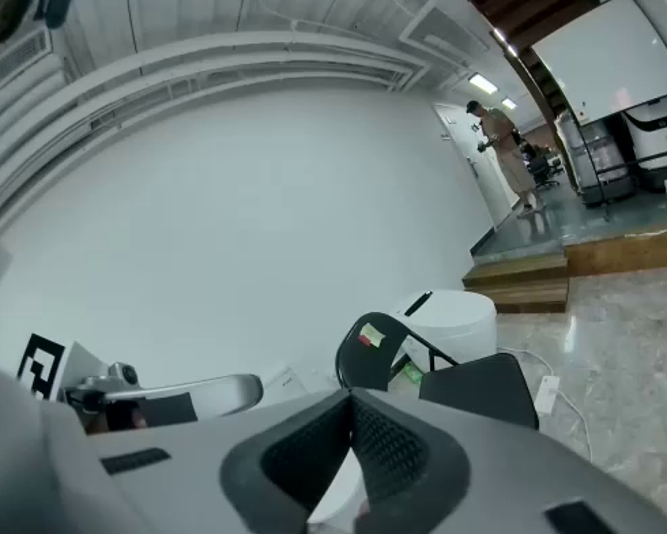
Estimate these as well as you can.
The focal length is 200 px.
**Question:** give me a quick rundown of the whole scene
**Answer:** Tilted wide-angle view of an indoor workspace with a big white wall, a black folding chair and a white round-topped object in front of it. Wooden steps lead up to a raised floor where a person in a dark cap stands near an office chair and a whiteboard. Grey and black gripper parts fill the bottom of the frame.

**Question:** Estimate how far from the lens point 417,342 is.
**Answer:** 1.12 m

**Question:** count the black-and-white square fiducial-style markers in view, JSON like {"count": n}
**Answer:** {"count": 1}

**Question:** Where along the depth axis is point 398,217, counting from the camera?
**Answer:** 1.76 m

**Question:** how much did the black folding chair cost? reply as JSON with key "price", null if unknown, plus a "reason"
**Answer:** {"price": null, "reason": "can't tell the price from a photo, no price is shown"}

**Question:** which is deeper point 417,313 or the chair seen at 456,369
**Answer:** point 417,313

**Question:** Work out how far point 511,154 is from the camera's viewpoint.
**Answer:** 2.30 m

